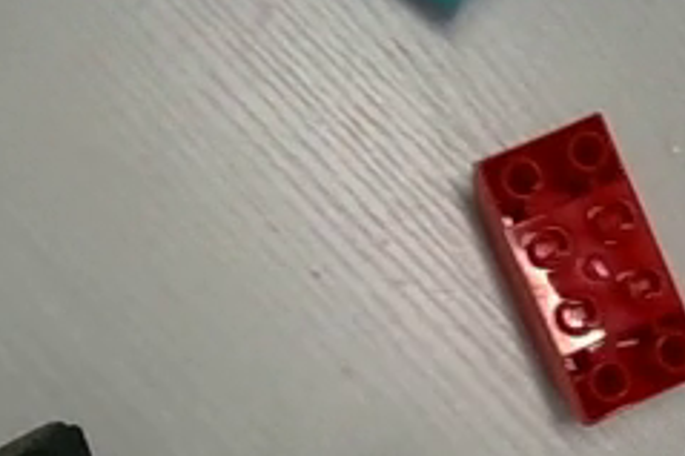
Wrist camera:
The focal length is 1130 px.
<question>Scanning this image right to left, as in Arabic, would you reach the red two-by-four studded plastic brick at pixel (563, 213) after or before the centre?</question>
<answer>before</answer>
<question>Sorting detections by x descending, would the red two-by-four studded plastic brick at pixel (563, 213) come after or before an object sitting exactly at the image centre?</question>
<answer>before</answer>
